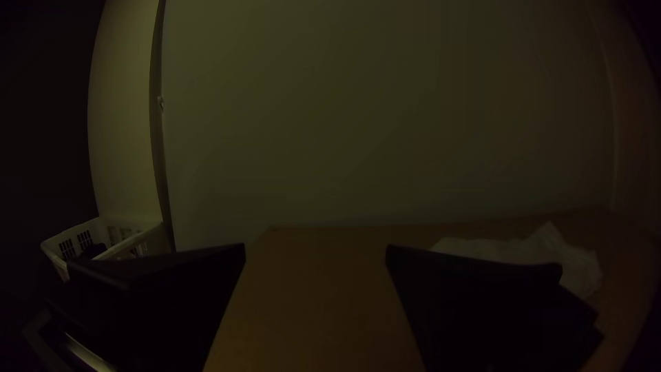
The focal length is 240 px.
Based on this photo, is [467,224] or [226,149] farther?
[226,149]

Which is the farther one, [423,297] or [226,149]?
[226,149]

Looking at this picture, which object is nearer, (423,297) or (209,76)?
(423,297)

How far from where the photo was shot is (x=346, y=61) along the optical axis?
1.658ft

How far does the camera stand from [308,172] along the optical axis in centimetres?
58.0

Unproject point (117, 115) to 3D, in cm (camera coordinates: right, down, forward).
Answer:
(-74.6, -27.7, 63.0)

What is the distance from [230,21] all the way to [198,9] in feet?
0.48

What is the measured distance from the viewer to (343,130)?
547 mm

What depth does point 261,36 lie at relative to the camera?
514mm

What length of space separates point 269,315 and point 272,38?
0.60 m

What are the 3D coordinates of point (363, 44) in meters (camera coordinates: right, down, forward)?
(0.114, -0.348, 0.489)

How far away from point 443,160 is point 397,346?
46.4 cm

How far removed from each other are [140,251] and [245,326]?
57.8cm

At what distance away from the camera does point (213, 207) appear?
2.105 ft

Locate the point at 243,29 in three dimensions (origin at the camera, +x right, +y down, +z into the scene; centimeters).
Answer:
(-19.3, -42.6, 51.3)

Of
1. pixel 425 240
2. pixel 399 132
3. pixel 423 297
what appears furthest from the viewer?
pixel 399 132

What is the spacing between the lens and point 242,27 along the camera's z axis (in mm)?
511

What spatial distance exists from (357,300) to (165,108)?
2.356 feet

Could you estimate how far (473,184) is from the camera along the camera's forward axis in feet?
1.72

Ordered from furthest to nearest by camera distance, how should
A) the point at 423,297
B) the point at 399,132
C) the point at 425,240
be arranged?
the point at 399,132, the point at 425,240, the point at 423,297

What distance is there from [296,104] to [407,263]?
1.716ft

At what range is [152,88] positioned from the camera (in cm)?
58.8

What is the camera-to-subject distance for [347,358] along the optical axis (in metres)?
0.19
